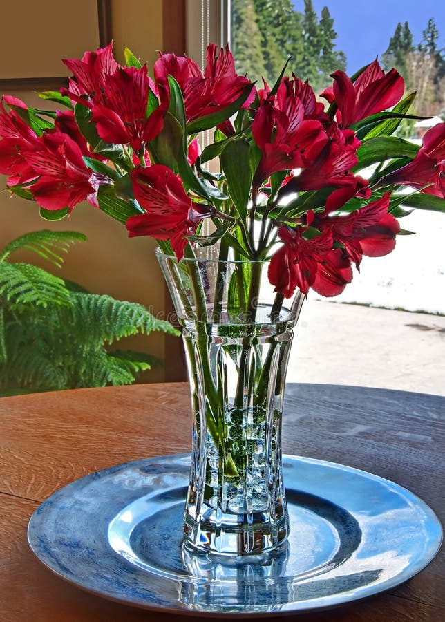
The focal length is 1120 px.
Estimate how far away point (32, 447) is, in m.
1.117
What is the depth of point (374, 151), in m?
0.790
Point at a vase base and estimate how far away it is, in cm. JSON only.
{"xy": [237, 534], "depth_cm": 86.3}
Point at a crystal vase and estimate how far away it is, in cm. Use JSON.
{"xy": [233, 400], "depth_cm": 85.7}
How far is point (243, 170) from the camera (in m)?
0.776
